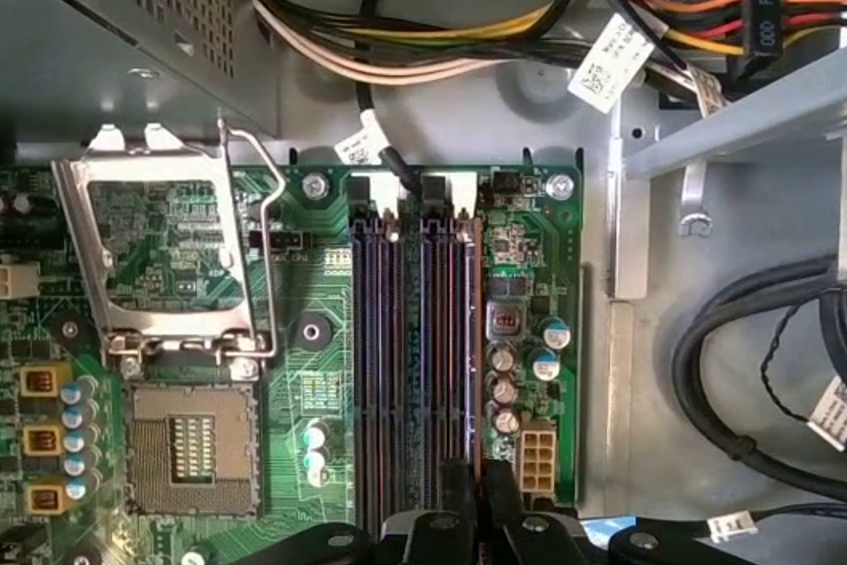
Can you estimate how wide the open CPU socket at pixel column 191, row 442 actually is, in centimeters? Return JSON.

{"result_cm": 4.0}

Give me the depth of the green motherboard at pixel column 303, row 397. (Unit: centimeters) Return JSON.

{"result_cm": 19.3}

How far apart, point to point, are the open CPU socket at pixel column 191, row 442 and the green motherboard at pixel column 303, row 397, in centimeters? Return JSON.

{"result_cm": 3.8}

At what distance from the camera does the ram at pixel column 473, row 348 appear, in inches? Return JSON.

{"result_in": 7.1}

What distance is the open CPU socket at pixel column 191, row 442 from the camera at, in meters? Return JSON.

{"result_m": 0.194}

